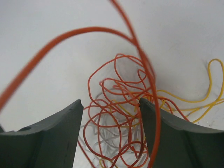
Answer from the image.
(1) Could you check which is nearer to the camera, the point at column 112, row 151 or the point at column 62, row 128?
Solution: the point at column 62, row 128
(2) If I'm looking through this camera, how far away is the point at column 38, row 56, in inches?
Solution: ~9 inches
(3) Tell me the distance between the camera and the bench near column 41, row 20. Measure in inches.
Solution: ~9 inches
